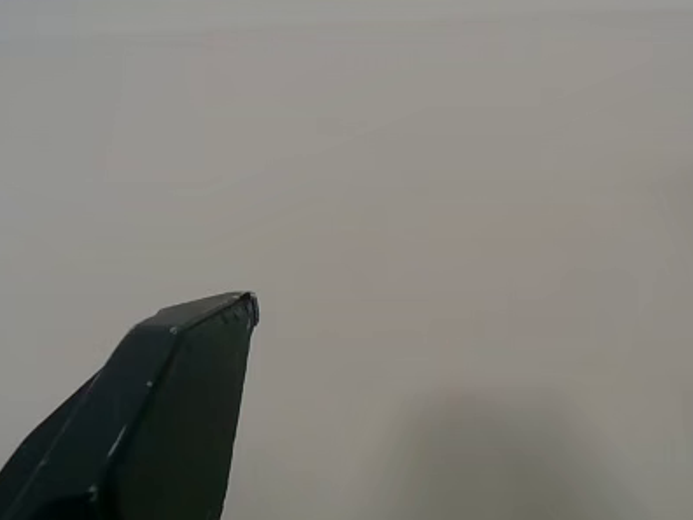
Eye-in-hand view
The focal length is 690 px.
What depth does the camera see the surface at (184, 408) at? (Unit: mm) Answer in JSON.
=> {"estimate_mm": 76}
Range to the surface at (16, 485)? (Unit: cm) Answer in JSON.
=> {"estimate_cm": 6.3}
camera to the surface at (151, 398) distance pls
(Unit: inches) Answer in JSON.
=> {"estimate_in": 2.7}
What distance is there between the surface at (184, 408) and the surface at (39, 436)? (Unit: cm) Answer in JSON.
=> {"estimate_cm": 1.4}
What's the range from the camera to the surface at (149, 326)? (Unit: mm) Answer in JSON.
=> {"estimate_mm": 80}
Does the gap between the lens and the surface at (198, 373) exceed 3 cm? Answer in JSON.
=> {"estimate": true}
